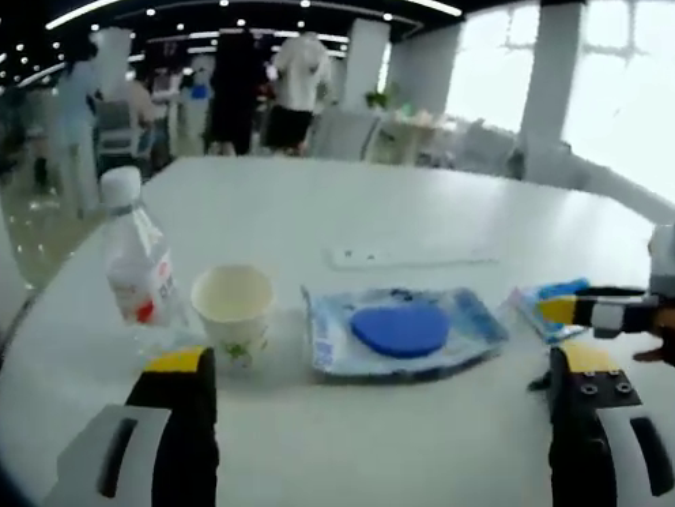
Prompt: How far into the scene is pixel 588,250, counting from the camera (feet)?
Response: 1.7

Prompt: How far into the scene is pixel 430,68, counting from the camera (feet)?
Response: 13.7

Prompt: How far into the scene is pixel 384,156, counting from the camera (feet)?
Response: 12.4

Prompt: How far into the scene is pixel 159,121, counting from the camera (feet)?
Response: 8.3

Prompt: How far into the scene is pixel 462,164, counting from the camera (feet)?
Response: 7.5

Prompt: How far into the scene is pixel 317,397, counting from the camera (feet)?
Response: 0.7

